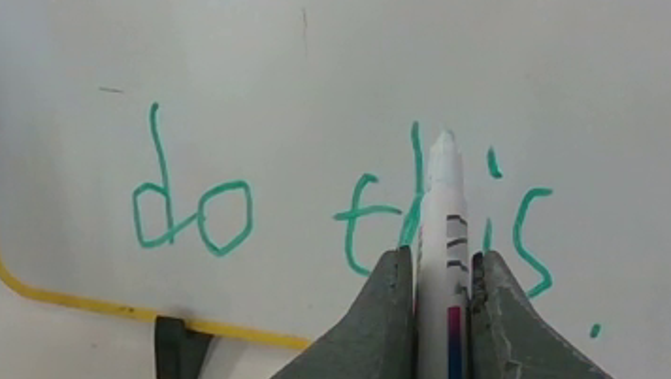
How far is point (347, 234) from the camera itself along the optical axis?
0.34m

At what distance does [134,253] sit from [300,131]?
10.2 centimetres

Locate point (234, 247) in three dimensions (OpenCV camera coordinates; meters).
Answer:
(-0.042, 0.025, 0.363)

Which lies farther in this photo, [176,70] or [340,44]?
[176,70]

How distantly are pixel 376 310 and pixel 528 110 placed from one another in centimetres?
20.6

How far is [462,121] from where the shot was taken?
0.31 m

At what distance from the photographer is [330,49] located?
319mm

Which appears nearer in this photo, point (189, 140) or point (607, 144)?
point (607, 144)

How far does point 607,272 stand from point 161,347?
0.646ft

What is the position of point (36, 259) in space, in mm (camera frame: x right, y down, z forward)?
(-135, 32, 400)

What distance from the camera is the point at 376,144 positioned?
32.6cm

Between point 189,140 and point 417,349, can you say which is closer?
point 417,349

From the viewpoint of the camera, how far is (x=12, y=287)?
409 millimetres

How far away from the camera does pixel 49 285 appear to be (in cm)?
40.2

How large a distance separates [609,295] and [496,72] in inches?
3.91

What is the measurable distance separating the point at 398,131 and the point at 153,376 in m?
0.17

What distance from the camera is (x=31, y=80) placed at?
369 mm

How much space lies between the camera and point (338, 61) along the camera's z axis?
1.049 feet

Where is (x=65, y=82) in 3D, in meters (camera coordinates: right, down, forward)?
(-0.113, -0.046, 0.364)

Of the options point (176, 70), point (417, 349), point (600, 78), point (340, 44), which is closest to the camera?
point (417, 349)

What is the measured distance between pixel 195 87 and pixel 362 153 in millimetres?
75

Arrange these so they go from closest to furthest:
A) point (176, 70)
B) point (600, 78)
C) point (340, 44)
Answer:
point (600, 78) < point (340, 44) < point (176, 70)

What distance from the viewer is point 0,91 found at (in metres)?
0.38
